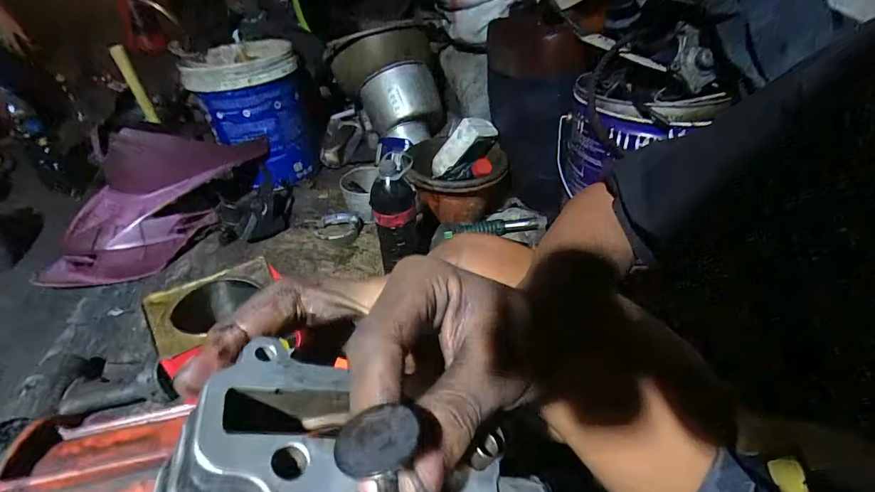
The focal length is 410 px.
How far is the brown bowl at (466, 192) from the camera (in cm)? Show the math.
Endpoints: (404, 175), (507, 175)
Actual size ≈ 26.0 cm
Size in pixels = 507 - 404 = 103 px
Distance = focal length × actual size / size in pixels = 410 × 26.0 / 103 = 103.5 cm
